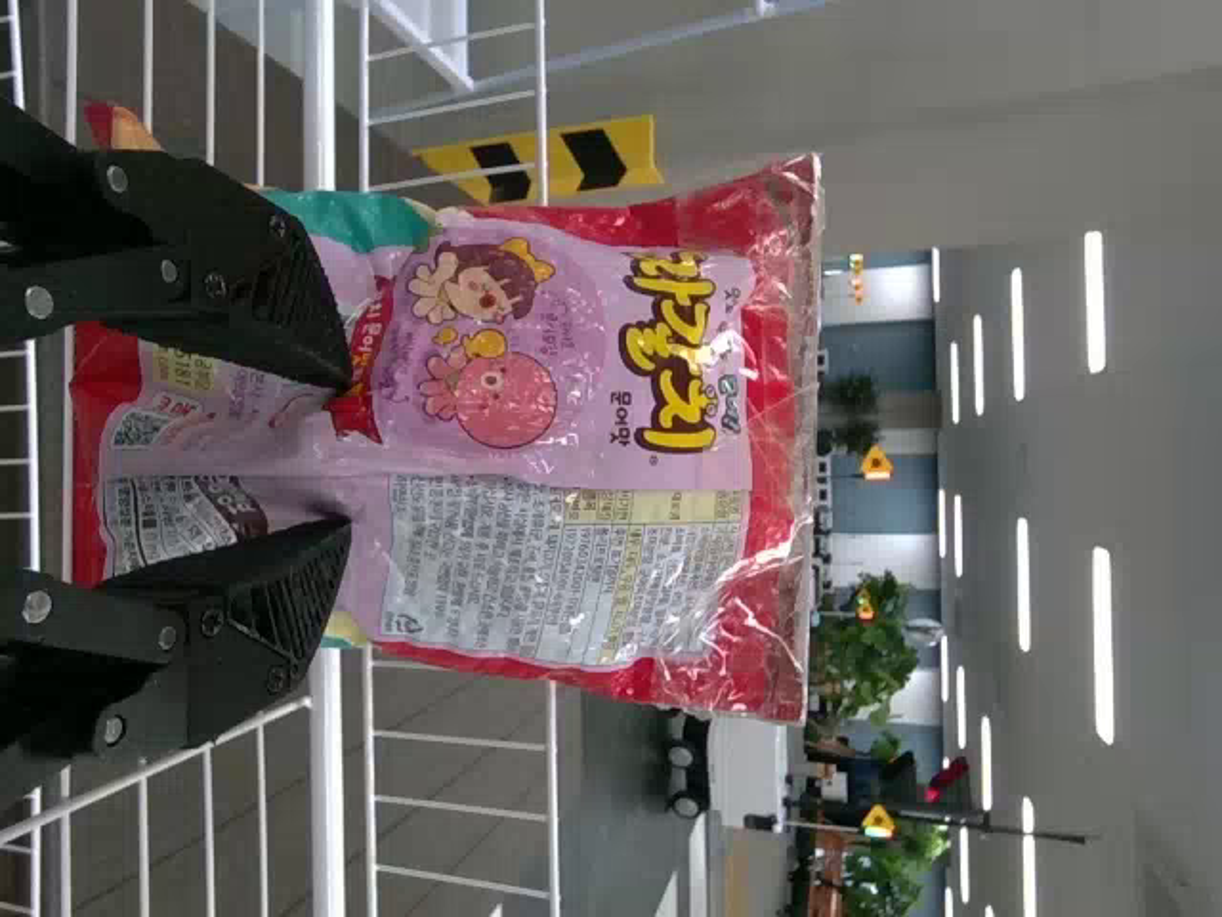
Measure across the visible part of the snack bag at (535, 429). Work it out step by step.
Real size ≈ 20.4 cm
Edge pixels: (76, 415), (815, 439)
Apparent size = √((815 - 76)² + (439 - 415)²) = 739 px
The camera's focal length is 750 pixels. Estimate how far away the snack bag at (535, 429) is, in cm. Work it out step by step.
Depth = focal length · real size / apparent size = 750 · 20.4 / 739 = 20.7 cm
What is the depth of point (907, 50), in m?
1.18
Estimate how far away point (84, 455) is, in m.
0.19
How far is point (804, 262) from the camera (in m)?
0.23
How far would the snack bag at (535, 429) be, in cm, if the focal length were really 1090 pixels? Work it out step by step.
Depth = focal length · real size / apparent size = 1090 · 20.4 / 739 = 30.1 cm
